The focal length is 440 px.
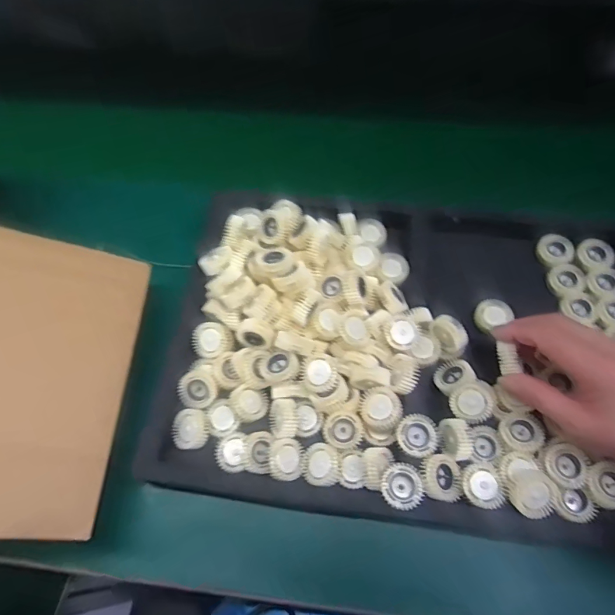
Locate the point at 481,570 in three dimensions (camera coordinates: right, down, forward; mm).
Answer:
(131, 199, 334)

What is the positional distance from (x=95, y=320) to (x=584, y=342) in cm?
35.2

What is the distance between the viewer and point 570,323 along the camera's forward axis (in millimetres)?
303

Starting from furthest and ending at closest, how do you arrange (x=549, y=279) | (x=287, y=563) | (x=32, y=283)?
(x=549, y=279) > (x=287, y=563) > (x=32, y=283)

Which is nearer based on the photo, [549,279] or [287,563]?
[287,563]

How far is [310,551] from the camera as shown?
0.357 metres

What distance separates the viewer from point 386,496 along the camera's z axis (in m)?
0.313

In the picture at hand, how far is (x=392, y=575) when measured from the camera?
0.348m

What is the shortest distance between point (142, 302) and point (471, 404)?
28.3cm

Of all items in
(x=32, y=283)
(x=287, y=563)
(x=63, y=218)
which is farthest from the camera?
(x=63, y=218)

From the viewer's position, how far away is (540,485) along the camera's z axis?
306 mm

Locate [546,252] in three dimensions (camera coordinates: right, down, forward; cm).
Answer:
(22.1, -5.1, 40.9)

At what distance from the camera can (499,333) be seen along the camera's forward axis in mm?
338

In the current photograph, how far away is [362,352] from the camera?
371mm

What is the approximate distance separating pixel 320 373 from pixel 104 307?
0.181 metres

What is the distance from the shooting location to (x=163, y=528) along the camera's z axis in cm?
33.6

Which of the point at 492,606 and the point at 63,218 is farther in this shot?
the point at 63,218

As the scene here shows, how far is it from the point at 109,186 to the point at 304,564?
43.7 centimetres

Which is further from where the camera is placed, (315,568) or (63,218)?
(63,218)

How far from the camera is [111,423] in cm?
33.6

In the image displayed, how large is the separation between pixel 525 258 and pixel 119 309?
36.9cm

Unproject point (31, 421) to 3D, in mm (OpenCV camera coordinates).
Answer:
(-189, 78, 302)

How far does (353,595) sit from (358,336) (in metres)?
0.203
